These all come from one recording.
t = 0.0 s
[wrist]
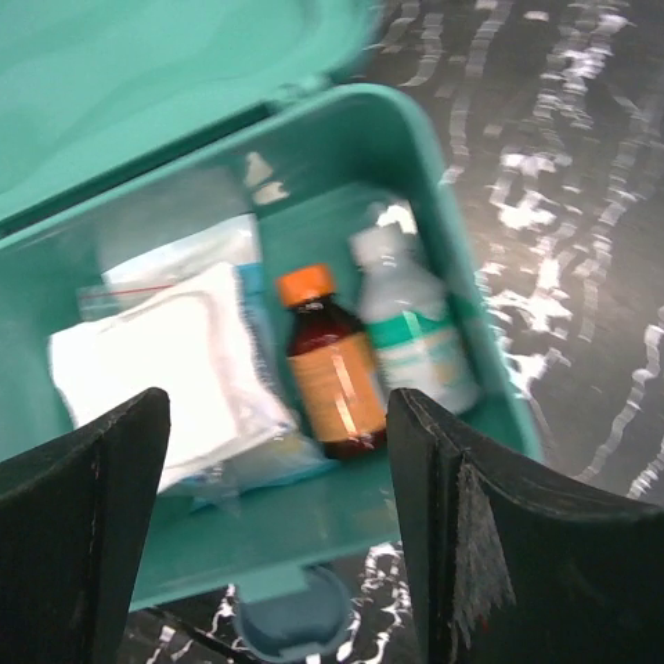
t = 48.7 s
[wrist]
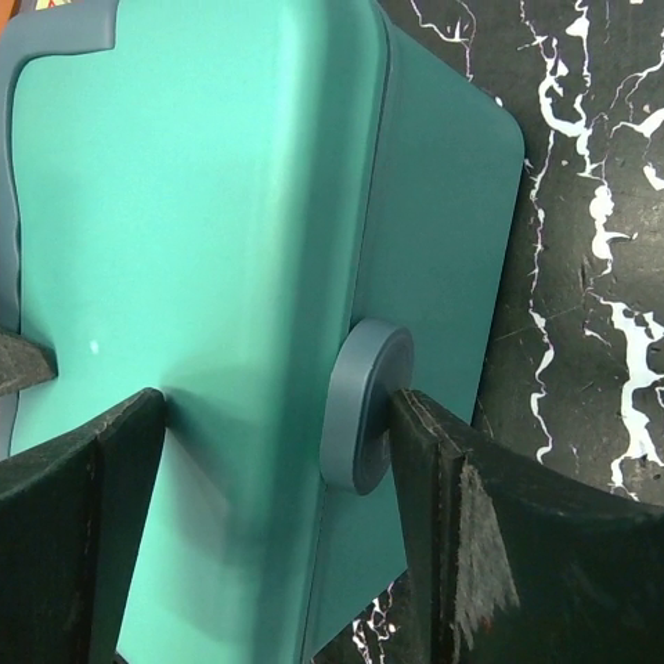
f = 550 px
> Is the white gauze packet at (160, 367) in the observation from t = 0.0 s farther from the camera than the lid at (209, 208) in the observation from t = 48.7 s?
Yes
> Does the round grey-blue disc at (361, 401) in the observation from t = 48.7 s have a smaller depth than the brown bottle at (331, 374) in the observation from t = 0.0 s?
Yes
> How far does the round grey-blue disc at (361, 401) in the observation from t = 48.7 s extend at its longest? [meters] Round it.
0.04
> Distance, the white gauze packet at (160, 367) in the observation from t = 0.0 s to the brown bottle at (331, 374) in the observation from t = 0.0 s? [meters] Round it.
0.08
